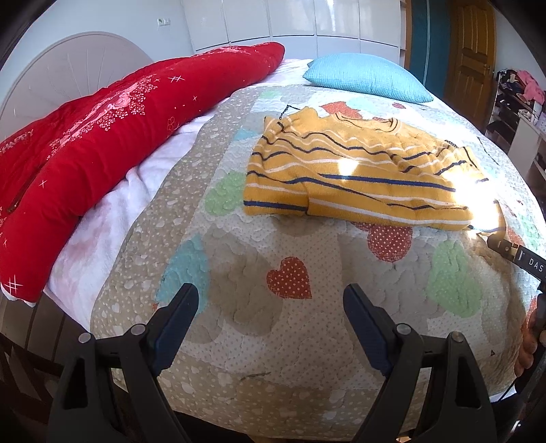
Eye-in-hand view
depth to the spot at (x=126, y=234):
248 millimeters
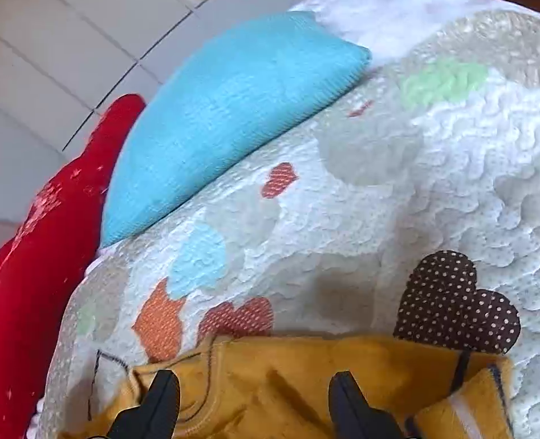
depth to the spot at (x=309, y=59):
340 millimeters
